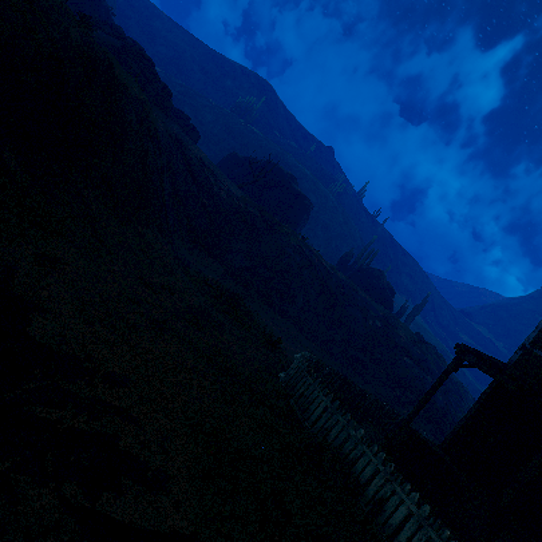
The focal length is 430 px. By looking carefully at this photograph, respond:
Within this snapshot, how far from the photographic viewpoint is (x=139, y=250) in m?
13.3

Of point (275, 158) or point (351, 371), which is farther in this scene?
point (275, 158)

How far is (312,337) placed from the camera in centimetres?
2760

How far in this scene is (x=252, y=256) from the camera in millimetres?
27917

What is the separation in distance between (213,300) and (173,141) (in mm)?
16156

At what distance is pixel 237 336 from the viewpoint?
43.6 feet

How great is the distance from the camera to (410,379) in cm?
2929

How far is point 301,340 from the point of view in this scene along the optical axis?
2597cm

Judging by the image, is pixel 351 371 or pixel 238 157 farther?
pixel 238 157

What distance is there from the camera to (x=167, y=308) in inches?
412

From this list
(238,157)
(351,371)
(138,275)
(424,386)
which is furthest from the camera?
(238,157)

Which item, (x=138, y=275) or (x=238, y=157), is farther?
(x=238, y=157)

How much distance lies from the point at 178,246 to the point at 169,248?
8.90 ft

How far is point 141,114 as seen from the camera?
682 inches

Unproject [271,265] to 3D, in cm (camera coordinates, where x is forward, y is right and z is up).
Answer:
(2819, -5, 37)

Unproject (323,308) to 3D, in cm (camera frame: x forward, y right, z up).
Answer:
(3010, 360, -260)

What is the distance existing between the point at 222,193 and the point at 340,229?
1509 inches

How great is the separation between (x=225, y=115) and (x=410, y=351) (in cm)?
4965

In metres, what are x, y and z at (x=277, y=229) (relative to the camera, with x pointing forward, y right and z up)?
(31.30, 0.44, 3.06)

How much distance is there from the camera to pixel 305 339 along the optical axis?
26866 mm

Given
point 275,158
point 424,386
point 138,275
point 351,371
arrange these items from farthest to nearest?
point 275,158
point 424,386
point 351,371
point 138,275

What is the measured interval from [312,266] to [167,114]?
1575 cm

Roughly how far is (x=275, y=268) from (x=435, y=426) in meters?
14.0
